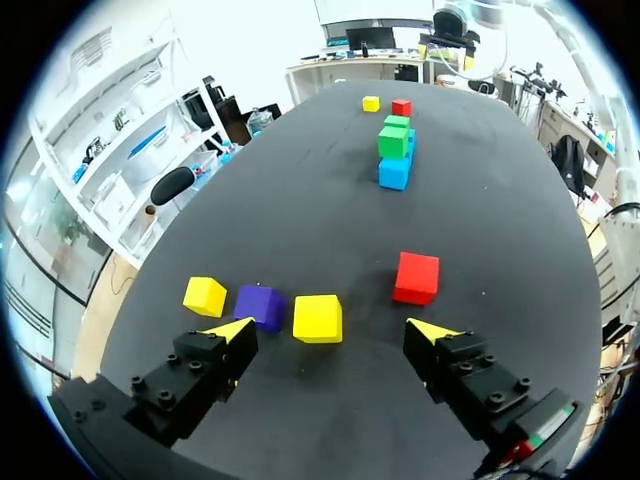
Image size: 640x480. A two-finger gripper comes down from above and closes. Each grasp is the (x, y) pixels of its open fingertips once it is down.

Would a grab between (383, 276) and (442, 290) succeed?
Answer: Yes

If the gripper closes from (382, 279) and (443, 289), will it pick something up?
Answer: Yes

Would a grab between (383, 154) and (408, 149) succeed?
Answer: No

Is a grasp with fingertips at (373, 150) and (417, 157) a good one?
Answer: Yes

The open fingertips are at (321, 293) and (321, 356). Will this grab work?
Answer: Yes

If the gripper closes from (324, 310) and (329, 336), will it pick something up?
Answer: No

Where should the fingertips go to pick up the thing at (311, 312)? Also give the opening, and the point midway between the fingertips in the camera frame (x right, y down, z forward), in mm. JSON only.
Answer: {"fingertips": [[290, 324], [356, 322]], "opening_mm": 52, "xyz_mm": [-6, 62, 155]}

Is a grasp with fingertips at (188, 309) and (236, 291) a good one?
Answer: Yes

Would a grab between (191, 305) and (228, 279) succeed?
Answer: Yes

